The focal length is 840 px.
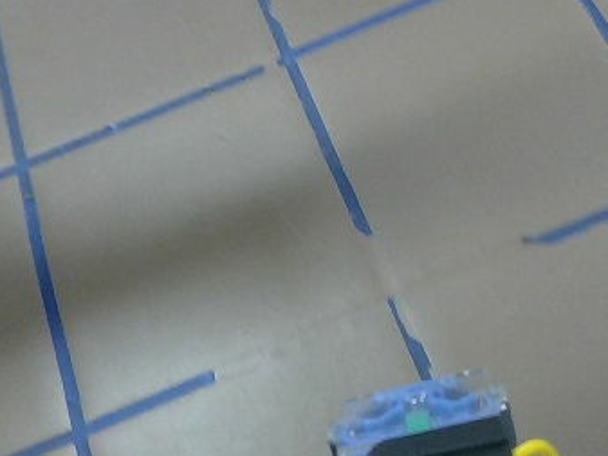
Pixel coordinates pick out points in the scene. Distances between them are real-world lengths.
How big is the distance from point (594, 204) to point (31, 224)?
42.5cm

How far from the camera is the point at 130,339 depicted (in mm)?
606

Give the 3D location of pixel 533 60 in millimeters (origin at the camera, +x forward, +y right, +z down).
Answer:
(656, 182, -134)

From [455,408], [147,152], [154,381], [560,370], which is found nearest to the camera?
[455,408]

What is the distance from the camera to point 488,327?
1.848ft

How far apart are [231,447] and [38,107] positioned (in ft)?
1.12

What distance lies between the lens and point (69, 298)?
630mm

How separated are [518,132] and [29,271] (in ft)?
1.25

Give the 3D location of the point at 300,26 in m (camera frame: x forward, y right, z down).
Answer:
(0.714, -0.003, -0.172)

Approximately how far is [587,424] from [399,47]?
33.6 cm

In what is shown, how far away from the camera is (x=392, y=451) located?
6.37 inches

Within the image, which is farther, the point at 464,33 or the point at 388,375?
the point at 464,33

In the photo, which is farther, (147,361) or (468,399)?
(147,361)

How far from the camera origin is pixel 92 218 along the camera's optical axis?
0.66m

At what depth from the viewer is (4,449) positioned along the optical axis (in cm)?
58.7

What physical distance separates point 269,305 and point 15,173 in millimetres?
246

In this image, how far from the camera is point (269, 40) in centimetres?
71.3

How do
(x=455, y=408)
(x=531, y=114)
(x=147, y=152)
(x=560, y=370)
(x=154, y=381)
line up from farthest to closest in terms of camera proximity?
(x=147, y=152), (x=531, y=114), (x=154, y=381), (x=560, y=370), (x=455, y=408)

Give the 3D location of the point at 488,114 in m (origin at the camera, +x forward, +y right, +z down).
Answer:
(0.642, 0.143, -0.088)

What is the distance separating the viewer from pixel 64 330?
619 millimetres

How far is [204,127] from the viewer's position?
2.237 feet

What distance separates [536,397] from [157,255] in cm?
29.1
